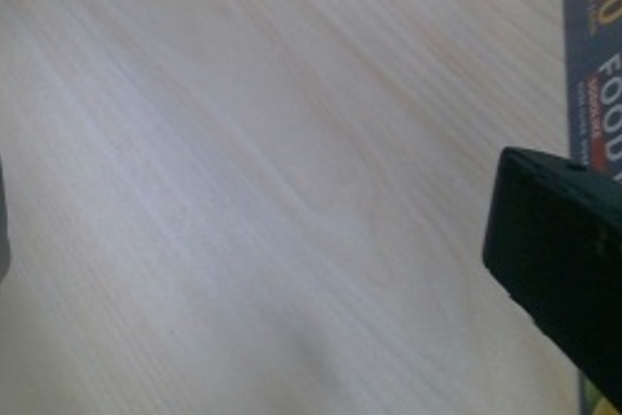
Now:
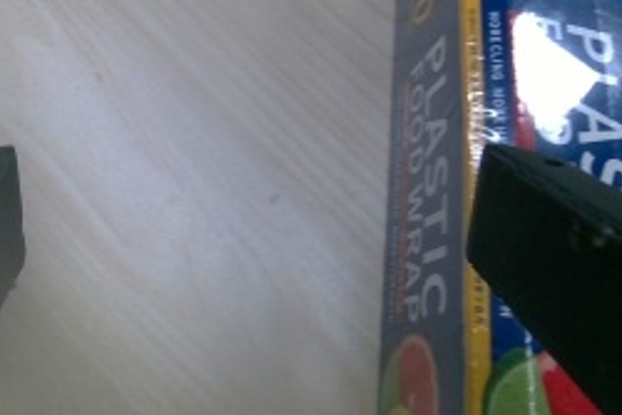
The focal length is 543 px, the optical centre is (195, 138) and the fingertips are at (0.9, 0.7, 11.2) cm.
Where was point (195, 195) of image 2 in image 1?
[378, 167]
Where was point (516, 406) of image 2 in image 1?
out of view
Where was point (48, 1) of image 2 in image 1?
out of view
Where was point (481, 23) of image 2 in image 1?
out of view
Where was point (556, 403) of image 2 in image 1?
out of view
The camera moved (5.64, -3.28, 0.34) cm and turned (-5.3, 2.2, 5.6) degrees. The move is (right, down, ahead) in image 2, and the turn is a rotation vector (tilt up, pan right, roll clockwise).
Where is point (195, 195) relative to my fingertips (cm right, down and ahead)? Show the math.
In image 1: (378, 167)
Lens distortion: small
With the camera's turn undone = (378, 167) rotated by (5.3, -2.2, -5.6) degrees = (355, 100)
Disparity in x = 355 − 195 = 160 px
Pixels from centre = 355 − 195 = 160 px
Depth = (focal length × move right − pixels from centre × move ahead) / disparity = (543 × 5.64 − 160 × 0.34) / 160 = (3062.52 − 54.4) / 160 = 3008.12 / 160 = 18.8 cm
Right of the camera = (x − centre x) × depth / focal length = (195 − 195) × 18.8 / 543 = 0.0 cm
Down from the camera = (y − centre y) × depth / focal length = (195 − 138) × 18.8 / 543 = 2.0 cm
From the fingertips = (right, down, depth) − fingertips = (0.0, 2.0, 18.8) − (0.9, 0.7, 11.2) = (-0.9, 1.3, 7.6) cm
Is that point where the fingertips would close? no
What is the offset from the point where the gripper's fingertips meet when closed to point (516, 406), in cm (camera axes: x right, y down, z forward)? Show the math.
In image 1: out of view, so can't triangulate
Estimated depth ≈ 11.4 cm
Right of the camera = (x − centre x) × depth / focal length = (516 − 195) × 11.4 / 543 = 6.7 cm
Down from the camera = (y − centre y) × depth / focal length = (406 − 138) × 11.4 / 543 = 5.6 cm
From the fingertips = (right, down, depth) − fingertips = (6.7, 5.6, 11.4) − (0.9, 0.7, 11.2) = (5.8, 4.9, 0.2) cm
Is that point where the fingertips would close? no
